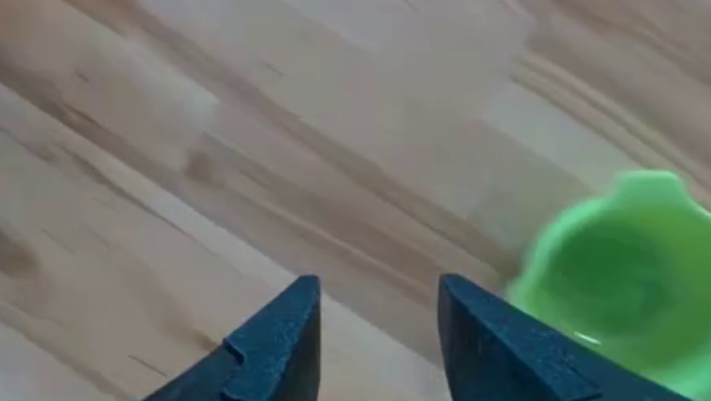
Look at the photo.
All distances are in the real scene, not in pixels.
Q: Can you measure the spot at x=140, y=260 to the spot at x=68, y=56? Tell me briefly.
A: About 3.5 inches apart.
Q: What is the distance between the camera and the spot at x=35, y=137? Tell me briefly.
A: Looks like 8.6 inches.
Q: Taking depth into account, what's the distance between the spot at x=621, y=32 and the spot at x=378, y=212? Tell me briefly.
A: Roughly 4.1 inches in a straight line.
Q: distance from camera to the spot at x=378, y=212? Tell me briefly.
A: Around 8.1 inches.
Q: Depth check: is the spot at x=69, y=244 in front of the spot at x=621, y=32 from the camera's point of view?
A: No
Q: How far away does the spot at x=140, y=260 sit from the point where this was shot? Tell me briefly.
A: Its depth is about 8.6 inches.
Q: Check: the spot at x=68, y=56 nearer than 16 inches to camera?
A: Yes
